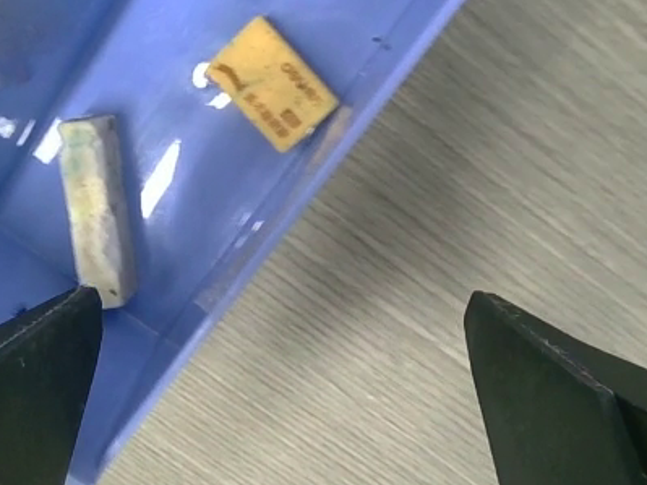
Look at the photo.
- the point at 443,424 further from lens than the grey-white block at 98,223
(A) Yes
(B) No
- A
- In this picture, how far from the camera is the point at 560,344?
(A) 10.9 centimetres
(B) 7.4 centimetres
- A
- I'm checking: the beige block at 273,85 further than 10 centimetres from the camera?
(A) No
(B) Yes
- B
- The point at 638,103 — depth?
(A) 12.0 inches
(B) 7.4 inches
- B
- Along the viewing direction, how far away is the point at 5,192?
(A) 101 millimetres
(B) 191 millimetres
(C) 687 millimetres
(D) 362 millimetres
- B
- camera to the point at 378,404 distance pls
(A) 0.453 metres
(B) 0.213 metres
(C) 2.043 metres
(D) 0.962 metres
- B
